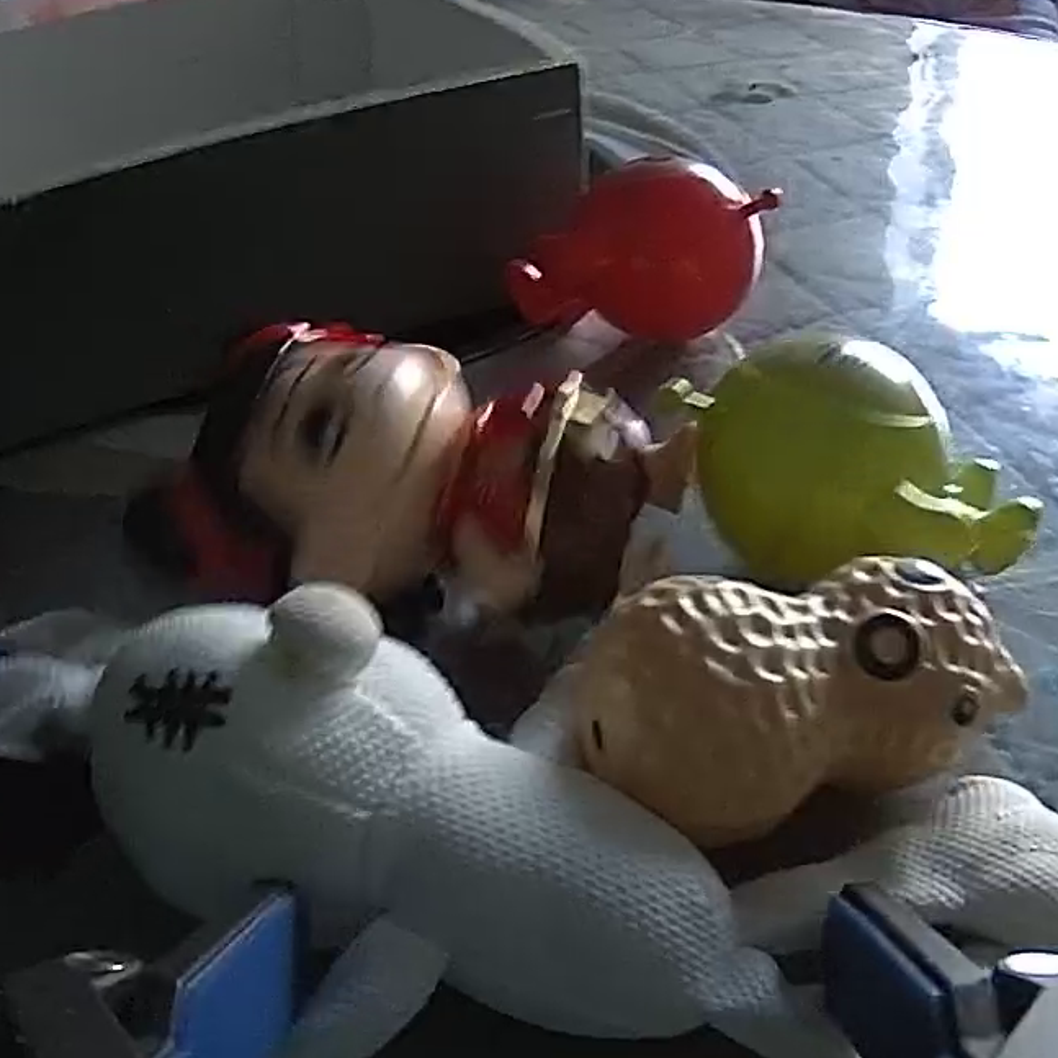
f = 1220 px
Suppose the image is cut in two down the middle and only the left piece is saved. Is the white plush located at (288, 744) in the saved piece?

yes

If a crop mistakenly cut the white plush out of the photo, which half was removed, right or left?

left

